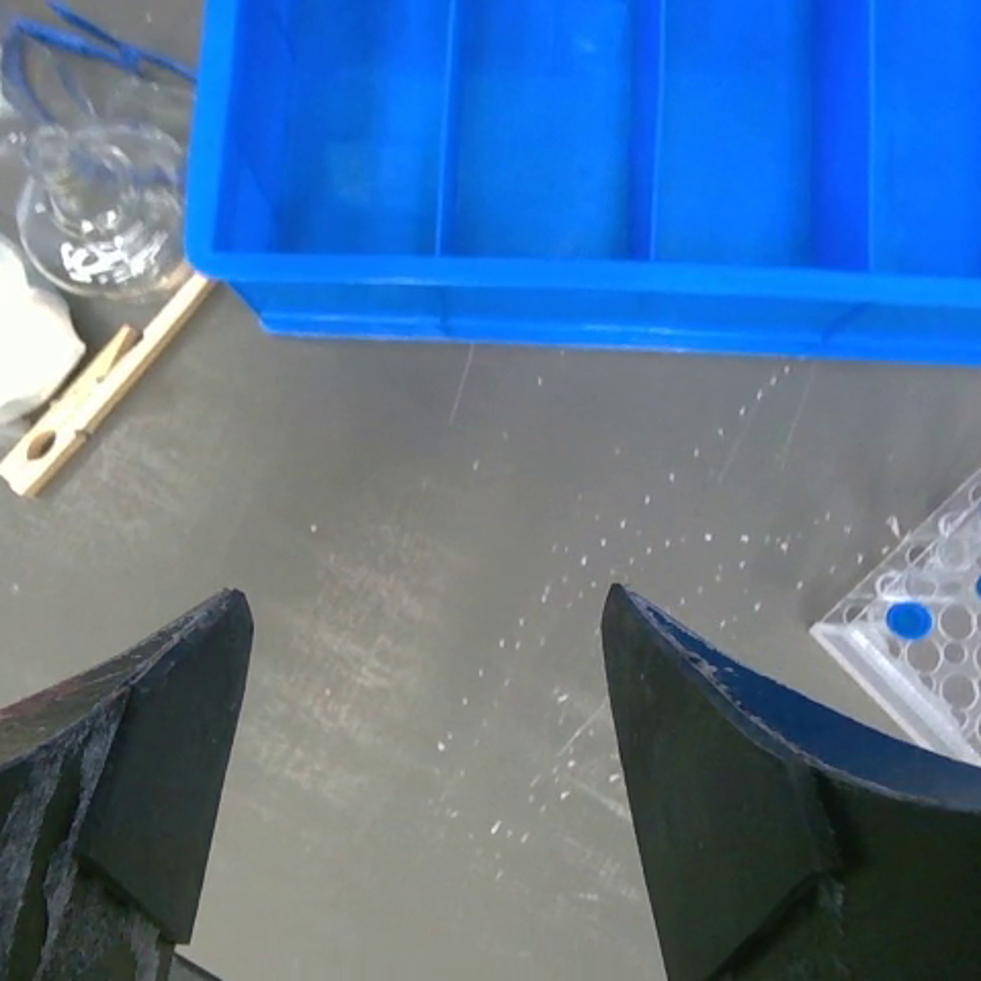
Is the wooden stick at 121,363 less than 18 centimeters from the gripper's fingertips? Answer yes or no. No
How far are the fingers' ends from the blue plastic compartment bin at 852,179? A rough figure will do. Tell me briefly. About 28 centimeters.
